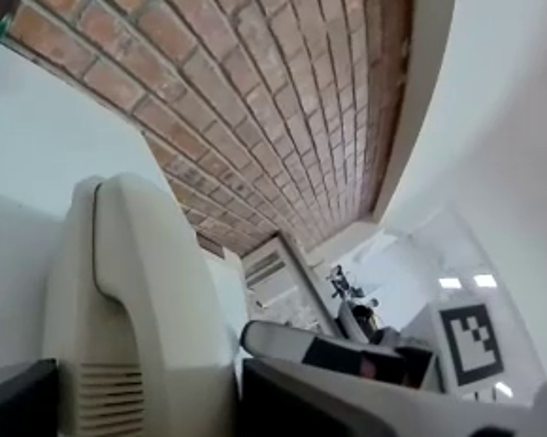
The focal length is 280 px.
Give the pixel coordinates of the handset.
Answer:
(182, 324)

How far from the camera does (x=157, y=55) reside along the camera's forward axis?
39.0cm

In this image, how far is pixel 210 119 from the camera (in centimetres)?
59.3

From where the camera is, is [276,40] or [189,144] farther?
[189,144]

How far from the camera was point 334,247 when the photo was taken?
2.82 m

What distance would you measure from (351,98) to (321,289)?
1072 millimetres

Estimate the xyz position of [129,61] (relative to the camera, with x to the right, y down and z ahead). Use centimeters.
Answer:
(-20.2, -24.9, 36.5)

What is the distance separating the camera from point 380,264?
7027mm

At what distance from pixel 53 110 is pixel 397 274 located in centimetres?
746.3

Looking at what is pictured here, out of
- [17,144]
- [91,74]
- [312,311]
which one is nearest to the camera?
[17,144]

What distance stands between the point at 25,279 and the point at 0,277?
17 millimetres

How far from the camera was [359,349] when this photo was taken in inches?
6.52

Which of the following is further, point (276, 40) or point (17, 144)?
point (276, 40)

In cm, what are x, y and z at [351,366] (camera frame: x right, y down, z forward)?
(4.9, 8.3, 16.3)

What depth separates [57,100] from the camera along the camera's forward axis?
266 mm

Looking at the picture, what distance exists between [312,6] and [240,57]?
17.9cm

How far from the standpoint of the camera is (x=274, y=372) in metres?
0.08

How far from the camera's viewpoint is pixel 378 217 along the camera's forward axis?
8.643 ft
